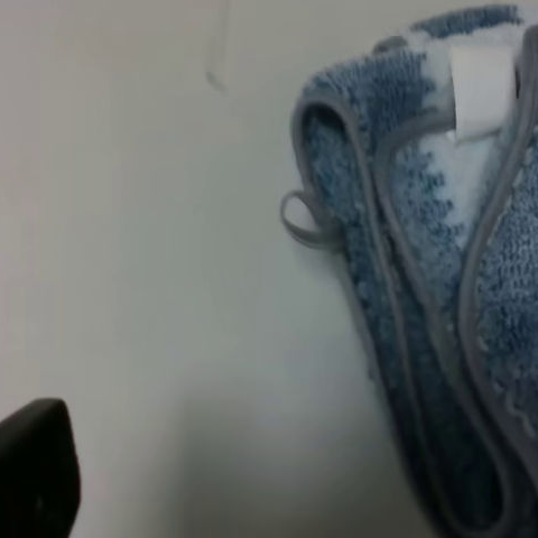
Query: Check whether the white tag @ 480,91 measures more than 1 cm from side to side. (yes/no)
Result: Yes
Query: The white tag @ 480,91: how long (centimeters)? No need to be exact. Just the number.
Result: 3
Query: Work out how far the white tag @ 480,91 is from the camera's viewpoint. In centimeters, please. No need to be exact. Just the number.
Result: 23
